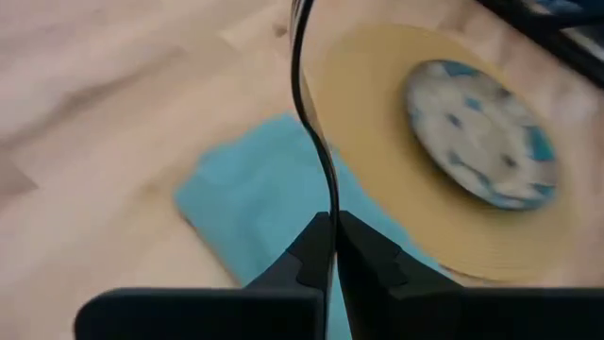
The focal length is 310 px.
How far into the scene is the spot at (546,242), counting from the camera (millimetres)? 335 mm
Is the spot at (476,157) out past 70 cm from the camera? No
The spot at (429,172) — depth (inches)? 13.1 in
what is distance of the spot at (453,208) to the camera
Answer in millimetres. 318 mm
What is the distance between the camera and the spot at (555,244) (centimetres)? 33.8 cm
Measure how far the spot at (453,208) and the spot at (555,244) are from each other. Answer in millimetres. 133 mm
